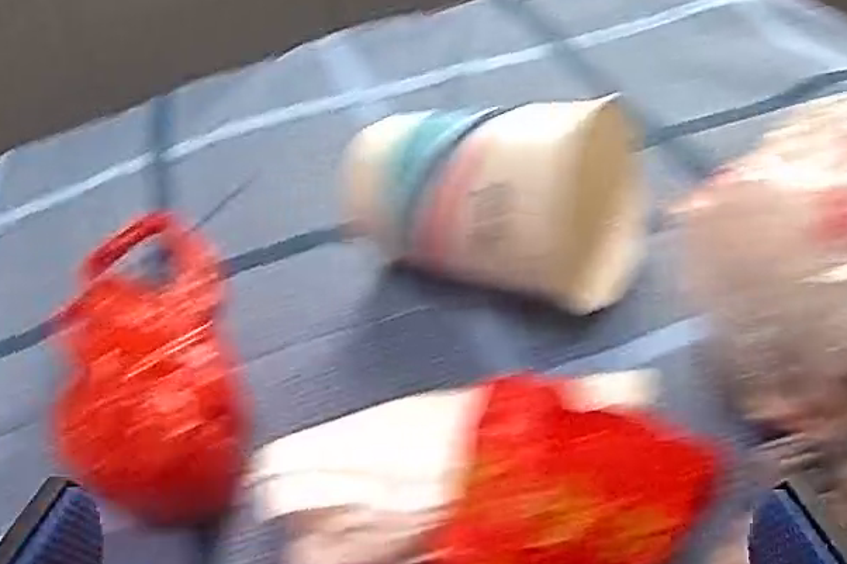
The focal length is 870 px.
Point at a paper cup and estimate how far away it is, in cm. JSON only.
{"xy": [526, 197], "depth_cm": 25.4}
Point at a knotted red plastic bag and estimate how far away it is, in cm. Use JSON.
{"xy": [151, 419], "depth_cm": 22.2}
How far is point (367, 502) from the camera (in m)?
0.213
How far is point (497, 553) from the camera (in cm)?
18.6
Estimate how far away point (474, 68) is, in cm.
43.2
